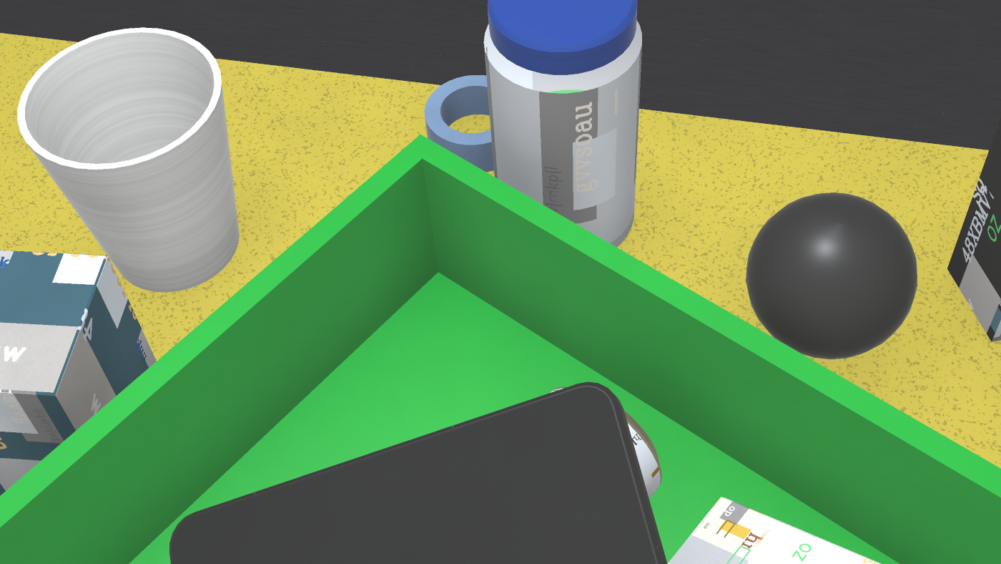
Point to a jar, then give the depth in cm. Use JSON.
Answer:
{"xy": [567, 106], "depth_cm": 48.7}

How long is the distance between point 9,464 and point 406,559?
186 mm

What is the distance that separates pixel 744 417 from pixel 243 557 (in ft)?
0.620

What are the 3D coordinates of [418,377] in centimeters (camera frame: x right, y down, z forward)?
(-3.4, 4.0, 53.2)

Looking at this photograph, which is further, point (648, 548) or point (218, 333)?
point (218, 333)

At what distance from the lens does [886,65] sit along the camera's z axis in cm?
174.4

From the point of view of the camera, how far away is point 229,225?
0.566 metres

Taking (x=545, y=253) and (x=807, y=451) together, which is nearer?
(x=807, y=451)

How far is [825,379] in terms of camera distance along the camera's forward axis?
0.436m

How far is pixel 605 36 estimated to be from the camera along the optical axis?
471mm

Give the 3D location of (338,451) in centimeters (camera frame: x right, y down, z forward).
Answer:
(-6.5, 6.7, 51.2)

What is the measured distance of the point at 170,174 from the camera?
1.661ft

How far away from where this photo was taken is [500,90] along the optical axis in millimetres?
498

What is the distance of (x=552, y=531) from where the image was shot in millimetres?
377

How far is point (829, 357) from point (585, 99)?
0.141 metres

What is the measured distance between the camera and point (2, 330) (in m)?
0.461

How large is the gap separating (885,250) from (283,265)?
227 millimetres

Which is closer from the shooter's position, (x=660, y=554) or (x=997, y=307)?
(x=660, y=554)
